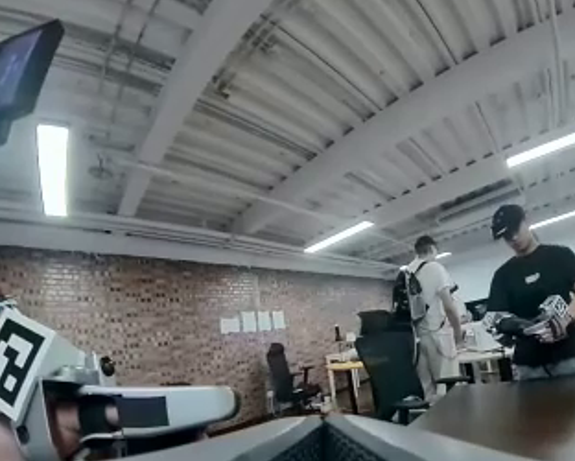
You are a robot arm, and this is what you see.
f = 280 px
<question>Work out which of pixel [115, 249] and pixel [203, 294] is closer to the camera.</question>
<answer>pixel [115, 249]</answer>
<question>Work out which of pixel [487, 345] and pixel [316, 139] is closer to the camera.</question>
<answer>pixel [487, 345]</answer>
<question>Work out which of pixel [96, 336] and pixel [321, 397] is closer to the camera.</question>
<answer>pixel [96, 336]</answer>
